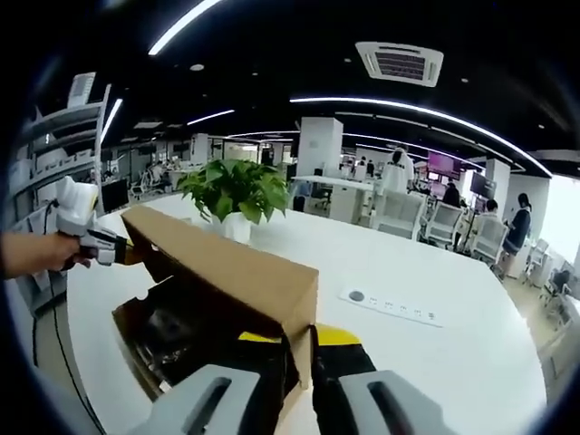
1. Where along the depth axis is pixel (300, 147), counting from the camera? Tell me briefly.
Approximately 5.32 meters.
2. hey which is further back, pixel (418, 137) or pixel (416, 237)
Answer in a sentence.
It's pixel (418, 137).
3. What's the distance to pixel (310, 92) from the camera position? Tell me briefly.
Close to 3.48 meters.
